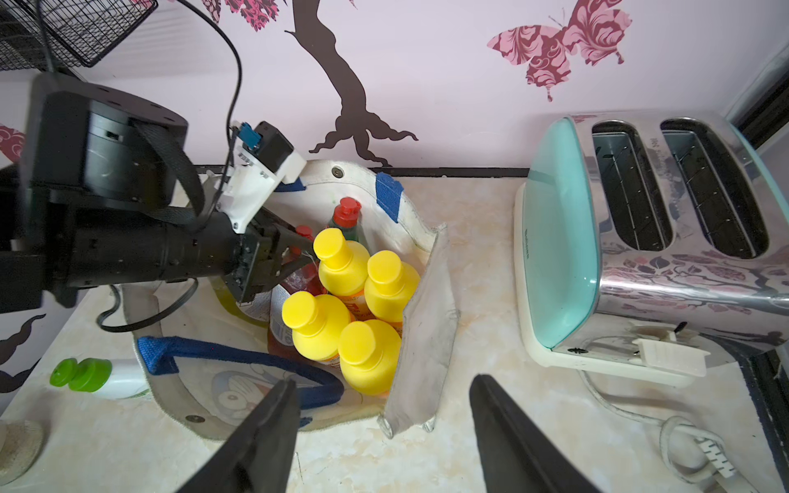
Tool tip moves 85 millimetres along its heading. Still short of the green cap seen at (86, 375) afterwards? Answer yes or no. yes
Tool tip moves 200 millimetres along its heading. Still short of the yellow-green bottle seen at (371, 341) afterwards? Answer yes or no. no
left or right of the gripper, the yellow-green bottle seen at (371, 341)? left
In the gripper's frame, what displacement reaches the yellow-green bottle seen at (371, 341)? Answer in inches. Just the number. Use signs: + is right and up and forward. [-0.4, -2.3, 3.1]
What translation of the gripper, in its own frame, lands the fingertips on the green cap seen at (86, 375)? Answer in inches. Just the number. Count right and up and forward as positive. [-12.3, -6.4, 5.2]
